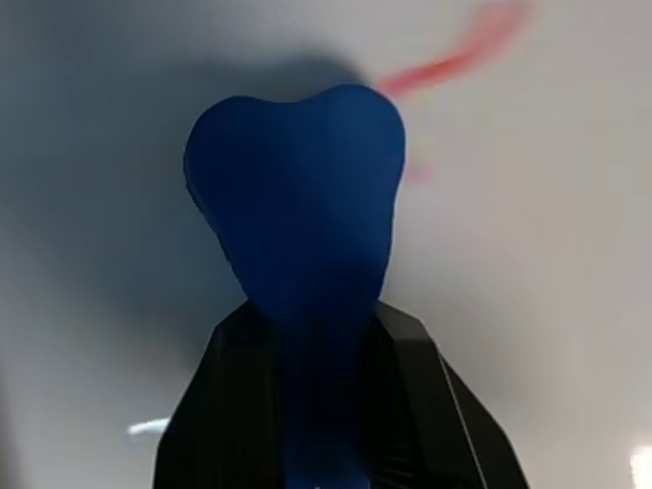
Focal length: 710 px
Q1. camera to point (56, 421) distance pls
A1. Around 16.7cm

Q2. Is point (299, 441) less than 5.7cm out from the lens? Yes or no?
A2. No

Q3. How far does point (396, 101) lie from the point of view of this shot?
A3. Around 14.2cm

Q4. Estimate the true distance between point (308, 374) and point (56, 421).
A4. Around 7.7cm

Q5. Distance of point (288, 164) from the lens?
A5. Around 12.2cm

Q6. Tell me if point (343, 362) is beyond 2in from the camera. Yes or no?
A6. Yes

